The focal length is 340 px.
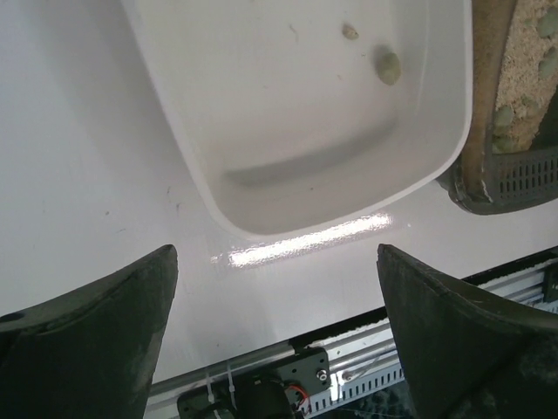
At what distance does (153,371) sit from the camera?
122mm

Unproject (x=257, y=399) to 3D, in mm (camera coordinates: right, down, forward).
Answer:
(-29, 225, 401)

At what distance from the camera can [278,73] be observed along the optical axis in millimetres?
337

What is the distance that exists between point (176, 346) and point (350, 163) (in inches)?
11.50

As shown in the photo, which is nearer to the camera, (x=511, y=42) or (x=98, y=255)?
(x=98, y=255)

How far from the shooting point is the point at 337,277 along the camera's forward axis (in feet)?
1.425

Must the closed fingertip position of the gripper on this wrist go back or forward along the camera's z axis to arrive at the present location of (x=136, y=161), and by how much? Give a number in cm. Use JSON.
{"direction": "forward", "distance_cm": 17.1}

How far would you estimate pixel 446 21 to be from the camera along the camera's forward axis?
301 millimetres

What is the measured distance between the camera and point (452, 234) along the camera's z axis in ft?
1.562

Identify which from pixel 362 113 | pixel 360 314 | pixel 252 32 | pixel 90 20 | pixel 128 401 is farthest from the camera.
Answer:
pixel 360 314

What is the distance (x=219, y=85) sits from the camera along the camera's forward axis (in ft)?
1.061

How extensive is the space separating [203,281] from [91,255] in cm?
11.6

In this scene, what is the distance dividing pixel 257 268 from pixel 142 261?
279 millimetres

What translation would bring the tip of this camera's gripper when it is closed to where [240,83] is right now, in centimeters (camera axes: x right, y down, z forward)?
(-3.8, -14.2, 17.9)

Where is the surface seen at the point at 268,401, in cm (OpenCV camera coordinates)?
(-1.5, 22.4, 39.6)

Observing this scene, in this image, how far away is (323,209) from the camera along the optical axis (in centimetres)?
34.6

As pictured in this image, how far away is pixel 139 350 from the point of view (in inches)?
4.30

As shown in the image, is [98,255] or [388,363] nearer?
[98,255]

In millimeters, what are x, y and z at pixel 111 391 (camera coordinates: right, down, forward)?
(-46, 49, 91)

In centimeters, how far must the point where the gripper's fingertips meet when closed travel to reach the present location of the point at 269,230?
16.3

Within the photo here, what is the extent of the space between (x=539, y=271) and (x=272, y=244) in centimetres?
47.8

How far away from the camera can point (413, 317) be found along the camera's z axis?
109 millimetres

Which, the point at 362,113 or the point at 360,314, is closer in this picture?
the point at 362,113

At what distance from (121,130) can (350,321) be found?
36.5cm

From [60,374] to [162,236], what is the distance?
0.947ft

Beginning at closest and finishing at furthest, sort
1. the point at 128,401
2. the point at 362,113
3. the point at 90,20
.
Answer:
the point at 128,401, the point at 90,20, the point at 362,113

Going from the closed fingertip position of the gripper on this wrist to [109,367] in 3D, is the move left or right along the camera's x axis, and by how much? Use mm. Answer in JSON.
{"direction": "left", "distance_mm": 44}
